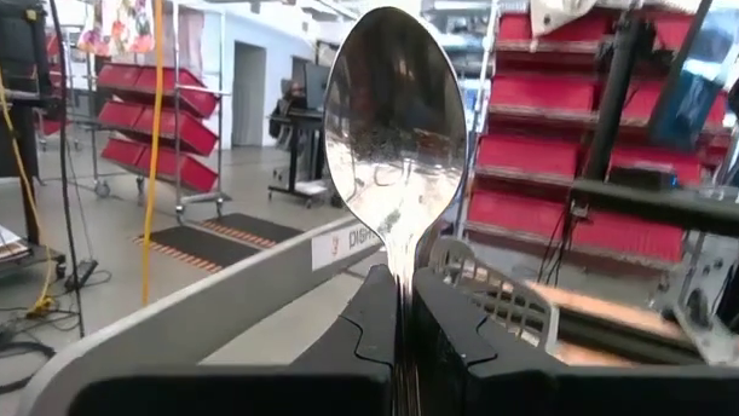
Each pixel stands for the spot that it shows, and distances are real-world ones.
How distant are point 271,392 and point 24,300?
2.524 meters

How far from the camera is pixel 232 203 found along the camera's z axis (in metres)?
3.684

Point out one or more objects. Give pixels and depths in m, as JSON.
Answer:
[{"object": "shiny spoon", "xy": [394, 127], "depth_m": 0.112}, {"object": "metal spoon", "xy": [404, 278], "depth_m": 0.095}]

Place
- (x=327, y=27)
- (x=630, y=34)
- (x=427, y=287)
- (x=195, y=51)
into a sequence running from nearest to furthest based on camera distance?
(x=427, y=287) < (x=630, y=34) < (x=195, y=51) < (x=327, y=27)

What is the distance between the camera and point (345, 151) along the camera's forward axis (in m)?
0.114

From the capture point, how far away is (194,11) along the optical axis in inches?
122.41

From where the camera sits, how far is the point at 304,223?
3387 mm

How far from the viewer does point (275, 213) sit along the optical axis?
11.667 feet

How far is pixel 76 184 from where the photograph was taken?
348.4 cm

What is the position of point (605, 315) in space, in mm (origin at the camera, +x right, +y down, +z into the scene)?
(324, 147, 528)

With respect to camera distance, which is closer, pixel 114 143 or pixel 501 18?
pixel 501 18

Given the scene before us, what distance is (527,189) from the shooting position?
83.11 inches

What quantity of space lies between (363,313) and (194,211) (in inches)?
143.65

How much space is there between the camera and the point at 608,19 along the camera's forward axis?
1852mm

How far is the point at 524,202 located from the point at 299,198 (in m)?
2.514

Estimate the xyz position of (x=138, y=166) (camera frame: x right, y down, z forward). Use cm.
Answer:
(-186.4, -33.6, 316.9)

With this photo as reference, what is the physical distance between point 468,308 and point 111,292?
7.891 feet

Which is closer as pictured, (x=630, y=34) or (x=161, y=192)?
(x=630, y=34)
